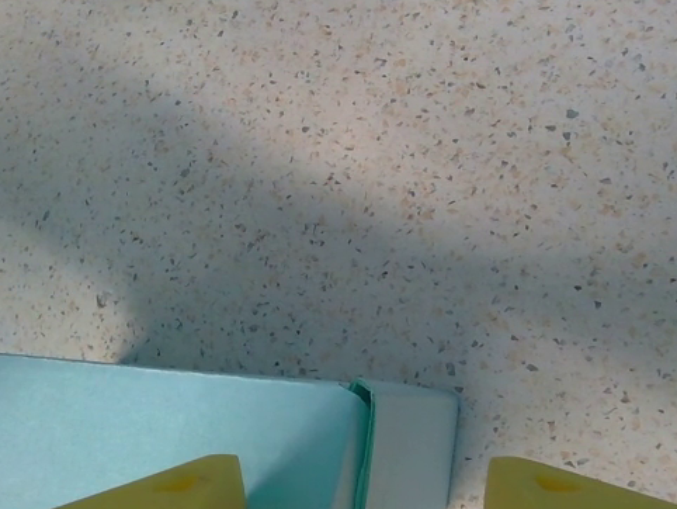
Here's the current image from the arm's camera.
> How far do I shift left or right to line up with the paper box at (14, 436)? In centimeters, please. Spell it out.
eight centimetres left
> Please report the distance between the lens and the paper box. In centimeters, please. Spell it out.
twelve centimetres
